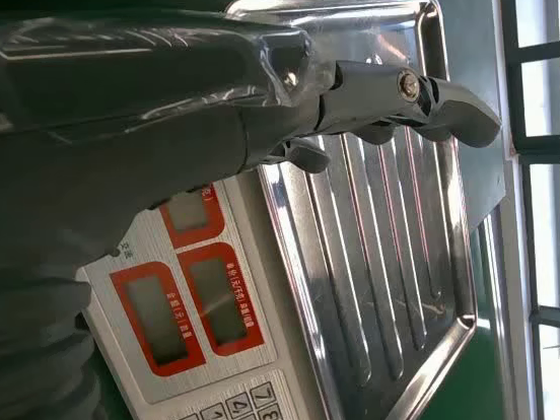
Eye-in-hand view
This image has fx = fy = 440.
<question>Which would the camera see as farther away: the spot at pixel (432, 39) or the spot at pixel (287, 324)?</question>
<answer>The spot at pixel (432, 39).</answer>
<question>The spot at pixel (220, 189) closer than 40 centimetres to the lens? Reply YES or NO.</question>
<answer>YES.</answer>
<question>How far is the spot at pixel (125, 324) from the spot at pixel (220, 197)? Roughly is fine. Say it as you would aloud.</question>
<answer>Eight centimetres.</answer>
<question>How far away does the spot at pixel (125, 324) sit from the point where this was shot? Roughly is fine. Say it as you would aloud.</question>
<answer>Twenty-three centimetres.</answer>
